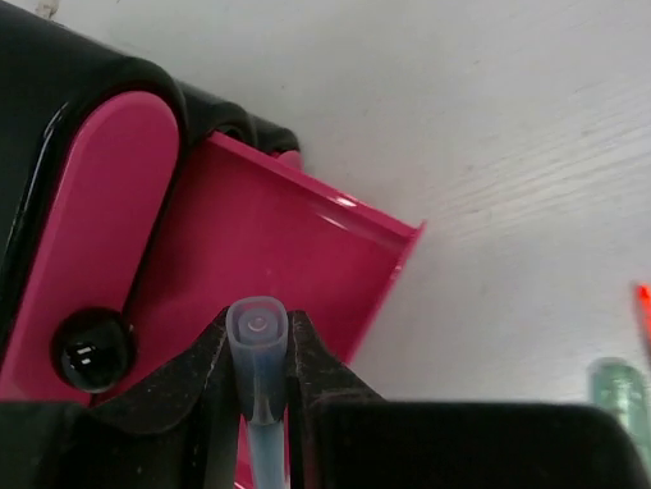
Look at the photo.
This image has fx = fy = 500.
How much farther from the camera is the open pink drawer at [269, 241] than the spot at [4, 72]? Tell me briefly.
8.9 centimetres more distance.

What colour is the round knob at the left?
The round knob is black.

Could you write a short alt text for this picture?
A dark gripper holds a slim rod-like object above an open drawer on a pale surface.

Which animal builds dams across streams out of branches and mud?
The beaver

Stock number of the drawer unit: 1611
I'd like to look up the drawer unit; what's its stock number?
The drawer unit's stock number is 1611.

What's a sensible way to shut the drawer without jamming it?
Push it in straight and gently.

